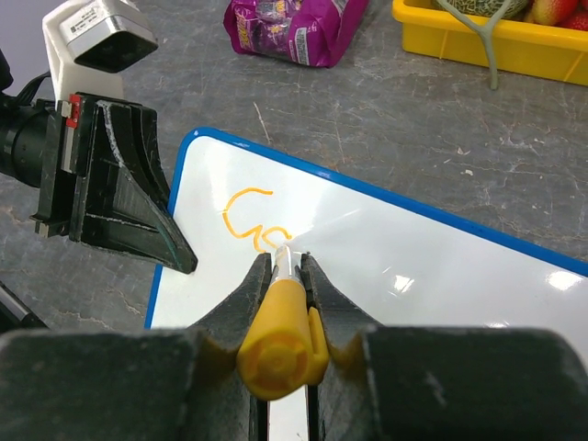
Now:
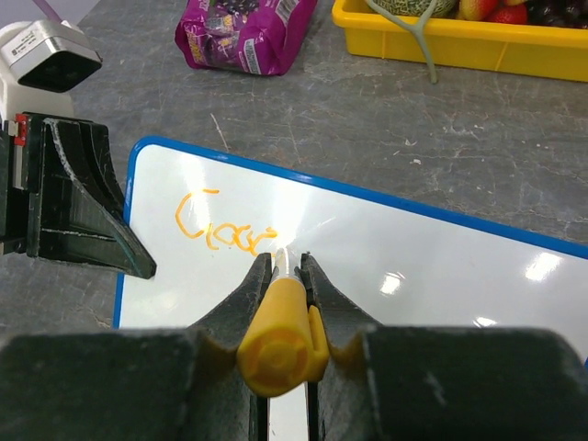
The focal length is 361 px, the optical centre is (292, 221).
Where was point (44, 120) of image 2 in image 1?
[97, 103]
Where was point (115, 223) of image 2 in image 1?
[159, 214]
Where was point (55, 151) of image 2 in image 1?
[106, 135]
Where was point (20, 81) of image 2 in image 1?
[76, 60]
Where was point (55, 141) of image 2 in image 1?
[107, 126]
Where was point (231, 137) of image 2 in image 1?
[273, 128]
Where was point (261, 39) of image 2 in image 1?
[314, 29]
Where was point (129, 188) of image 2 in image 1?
[176, 179]
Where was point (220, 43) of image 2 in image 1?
[270, 29]
